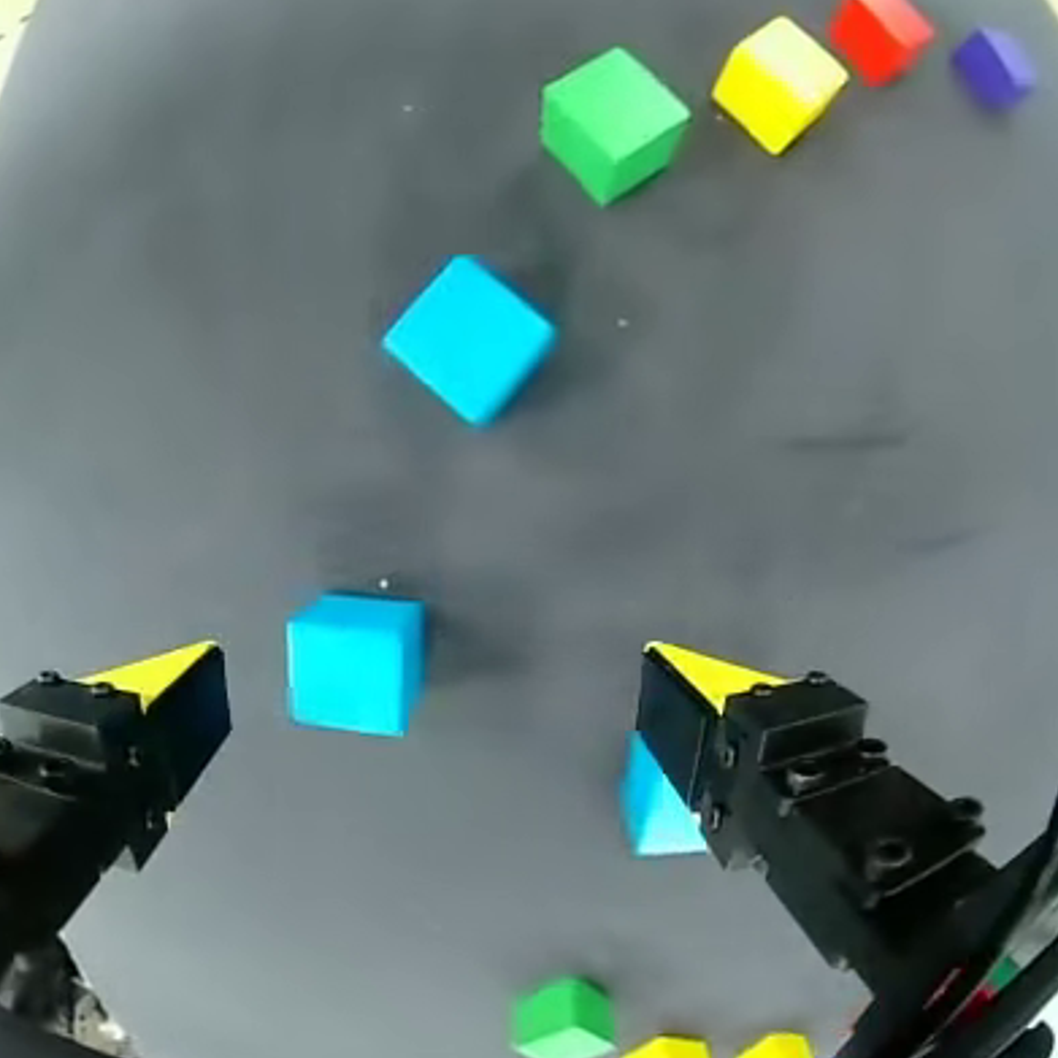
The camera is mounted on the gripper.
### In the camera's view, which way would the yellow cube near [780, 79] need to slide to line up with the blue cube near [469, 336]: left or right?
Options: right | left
left

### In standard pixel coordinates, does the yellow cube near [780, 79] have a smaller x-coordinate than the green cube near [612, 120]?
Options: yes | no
no

